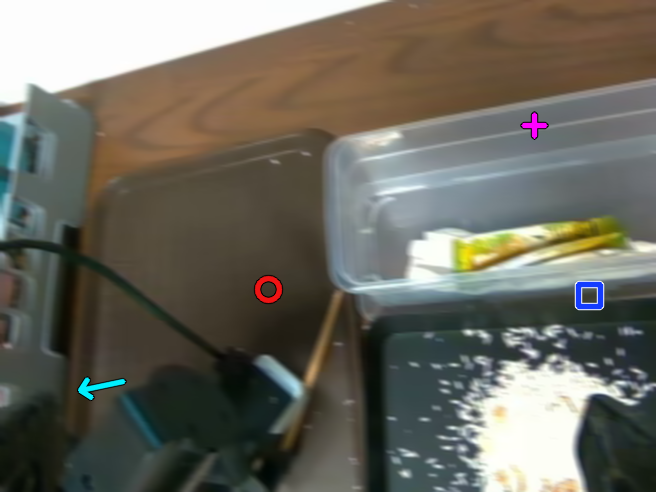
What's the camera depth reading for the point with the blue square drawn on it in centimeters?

42.9 cm.

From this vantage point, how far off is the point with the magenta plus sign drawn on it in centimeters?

42.9 cm.

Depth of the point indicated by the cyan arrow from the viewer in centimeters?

53.2 cm.

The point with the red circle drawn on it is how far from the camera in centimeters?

51.3 cm.

